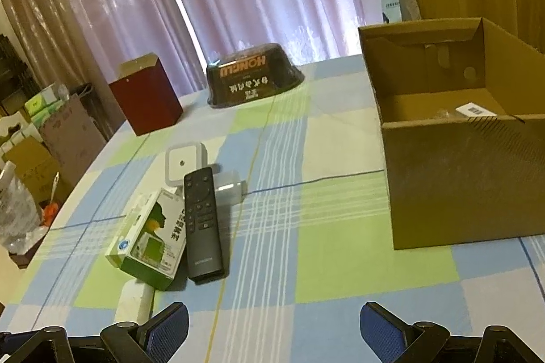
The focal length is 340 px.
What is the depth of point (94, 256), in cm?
43.2
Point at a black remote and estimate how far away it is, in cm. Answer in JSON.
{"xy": [204, 224], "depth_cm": 36.4}
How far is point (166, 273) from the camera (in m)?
0.327
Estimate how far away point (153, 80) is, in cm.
60.5
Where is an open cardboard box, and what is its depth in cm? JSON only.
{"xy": [482, 132], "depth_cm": 19.3}
